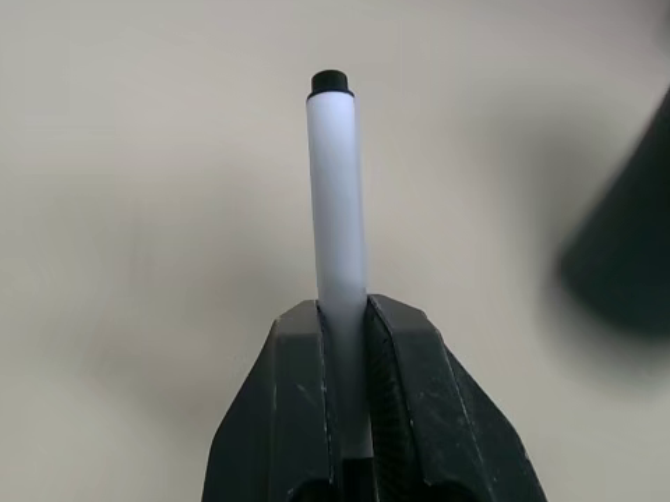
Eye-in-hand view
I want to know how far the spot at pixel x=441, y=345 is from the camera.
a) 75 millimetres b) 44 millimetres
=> a)
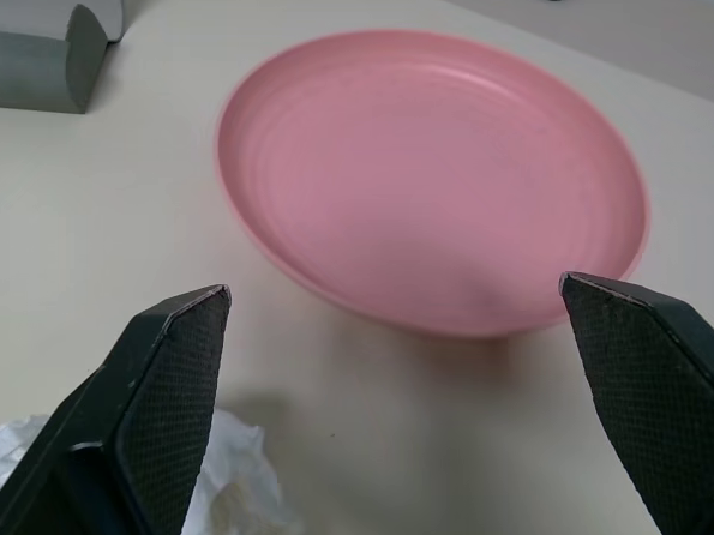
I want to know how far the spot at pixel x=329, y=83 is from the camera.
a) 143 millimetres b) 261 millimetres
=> b)
